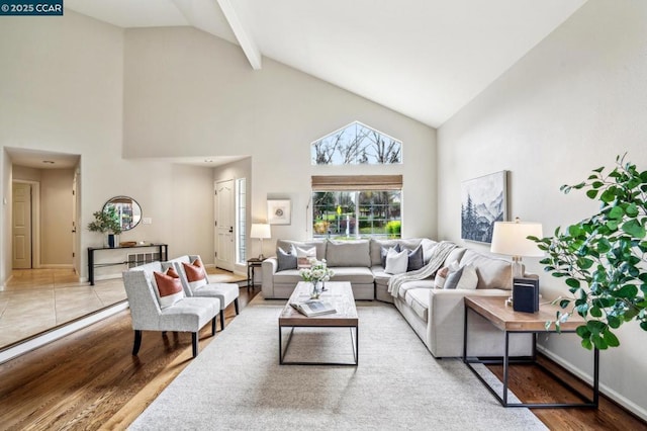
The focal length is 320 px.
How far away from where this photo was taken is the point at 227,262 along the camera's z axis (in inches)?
269

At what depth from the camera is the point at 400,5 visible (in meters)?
3.07

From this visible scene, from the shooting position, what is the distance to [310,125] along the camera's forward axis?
5777mm

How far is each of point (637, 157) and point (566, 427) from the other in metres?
1.71

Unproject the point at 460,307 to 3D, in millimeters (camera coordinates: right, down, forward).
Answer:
(1186, 792, 2809)

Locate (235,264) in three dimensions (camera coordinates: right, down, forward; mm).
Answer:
(-1794, 995, 6582)

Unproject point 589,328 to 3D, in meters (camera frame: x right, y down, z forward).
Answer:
(0.90, 0.38, 1.10)

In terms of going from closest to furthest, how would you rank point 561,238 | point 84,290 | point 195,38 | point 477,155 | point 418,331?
1. point 561,238
2. point 418,331
3. point 477,155
4. point 84,290
5. point 195,38

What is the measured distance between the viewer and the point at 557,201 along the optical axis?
2664 mm

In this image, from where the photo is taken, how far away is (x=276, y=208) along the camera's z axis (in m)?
5.72

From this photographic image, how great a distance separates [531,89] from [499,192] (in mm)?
1045

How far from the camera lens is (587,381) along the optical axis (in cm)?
239

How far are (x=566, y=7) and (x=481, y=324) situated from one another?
101 inches

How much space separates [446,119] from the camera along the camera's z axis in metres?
5.17

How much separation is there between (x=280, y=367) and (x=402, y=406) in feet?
3.36

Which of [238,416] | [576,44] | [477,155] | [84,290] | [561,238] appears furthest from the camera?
[84,290]

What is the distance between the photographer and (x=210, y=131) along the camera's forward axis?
591 centimetres

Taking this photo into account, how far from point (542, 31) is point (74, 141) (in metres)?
6.75

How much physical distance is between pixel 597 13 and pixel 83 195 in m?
7.13

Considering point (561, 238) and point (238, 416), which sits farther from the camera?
point (238, 416)

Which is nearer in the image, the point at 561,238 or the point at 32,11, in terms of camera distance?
the point at 561,238

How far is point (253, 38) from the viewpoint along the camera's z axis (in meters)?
5.24

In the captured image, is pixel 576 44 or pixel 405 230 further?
pixel 405 230
